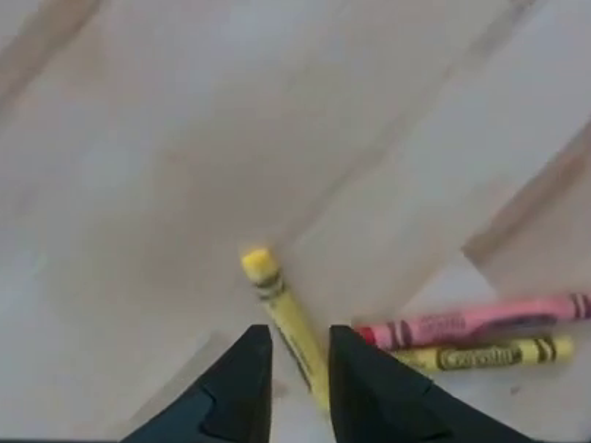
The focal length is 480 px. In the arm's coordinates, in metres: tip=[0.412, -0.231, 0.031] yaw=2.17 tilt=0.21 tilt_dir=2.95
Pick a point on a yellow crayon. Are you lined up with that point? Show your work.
Yellow crayon: at (288, 325)
Going straight down, the gripper lands at: (277, 306)
Gap right in the picture ≈ 0.003 m
Gap up in the picture ≈ -0.006 m
Picture right, in the arm's axes = (cos(yaw), sin(yaw)) = (cos(2.17), sin(2.17)) = (-0.564, 0.826)
Picture up, in the arm's axes = (-sin(yaw), cos(yaw)) = (-0.826, -0.564)
Move = gap right × picture right + gap up × picture up = 0.003 × (-0.564, 0.826) + (-0.006) × (-0.826, -0.564) = (0.003, 0.006) m
Target = tip + move = (0.412, -0.231) + (0.003, 0.006) = (0.415, -0.225) m
Distance to move = √(0.003² + 0.006²) = 0.007 m
Lined up (within 0.02 m)? 0.007 < 0.02, so yes
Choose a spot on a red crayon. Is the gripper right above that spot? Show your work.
Red crayon: at (489, 316)
Going straight down, the gripper lands at: (277, 306)
Gap right in the picture ≈ 0.069 m
Gap up in the picture ≈ -0.006 m
Picture right, in the arm's axes = (cos(yaw), sin(yaw)) = (cos(2.17), sin(2.17)) = (-0.564, 0.826)
Picture up, in the arm's axes = (-sin(yaw), cos(yaw)) = (-0.826, -0.564)
Move = gap right × picture right + gap up × picture up = 0.069 × (-0.564, 0.826) + (-0.006) × (-0.826, -0.564) = (-0.034, 0.060) m
Target = tip + move = (0.412, -0.231) + (-0.034, 0.060) = (0.378, -0.171) m
Distance to move = √((-0.034)² + 0.060²) = 0.069 m
Lined up (within 0.02 m)? 0.069 ≥ 0.02, so no
